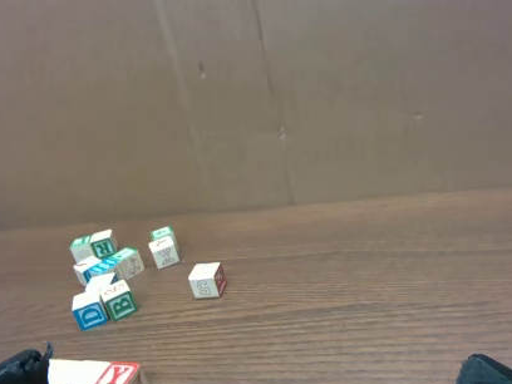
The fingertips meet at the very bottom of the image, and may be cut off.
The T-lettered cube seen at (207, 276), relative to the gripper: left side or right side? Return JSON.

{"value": "left"}

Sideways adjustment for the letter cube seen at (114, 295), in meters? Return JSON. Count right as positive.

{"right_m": -0.170}

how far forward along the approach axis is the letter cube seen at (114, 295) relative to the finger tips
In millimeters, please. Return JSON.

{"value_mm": 310}

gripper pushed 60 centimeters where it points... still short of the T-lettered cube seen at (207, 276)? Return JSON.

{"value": false}

